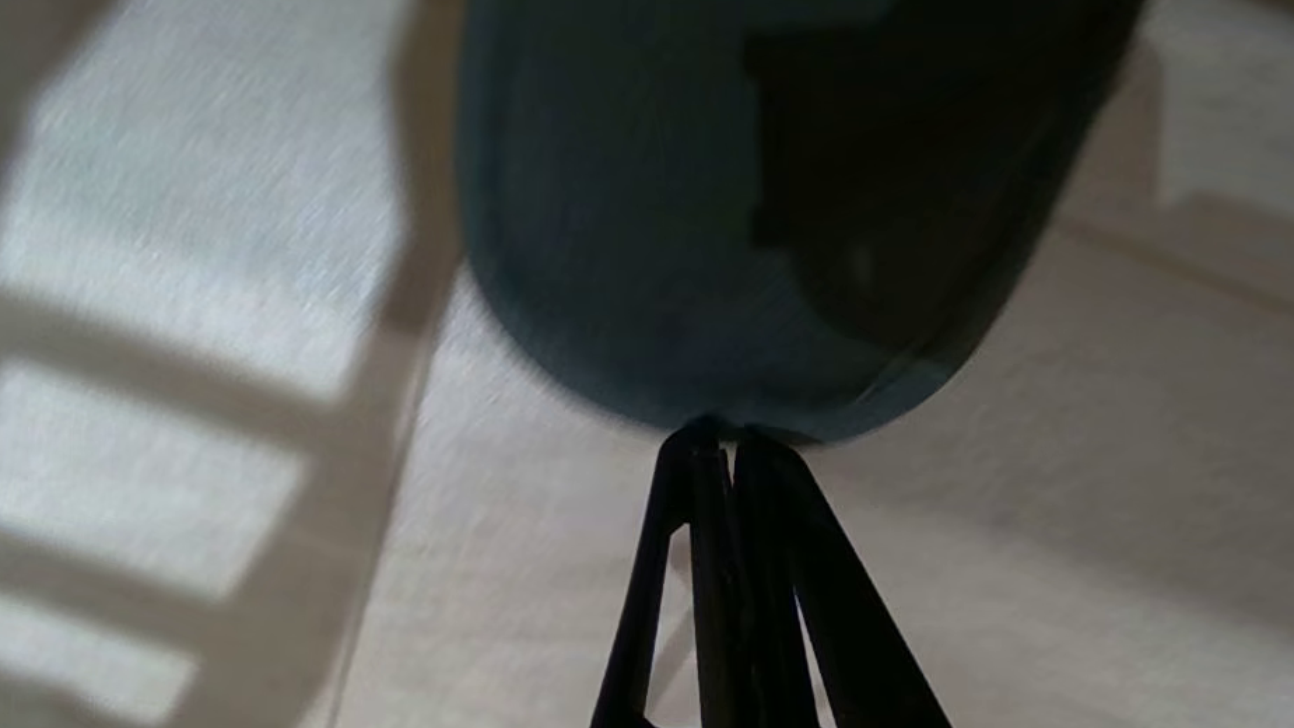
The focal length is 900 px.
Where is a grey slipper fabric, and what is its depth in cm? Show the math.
Pixel: (763, 156)
Edge pixels: (462, 210), (1049, 210)
Apparent size = 1049 - 462 = 587 px
Actual size ≈ 12.0 cm
Depth = focal length * actual size / apparent size = 900 * 12.0 / 587 = 18.4 cm
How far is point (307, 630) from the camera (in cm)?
21.9
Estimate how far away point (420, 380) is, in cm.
20.0
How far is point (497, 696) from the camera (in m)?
0.223
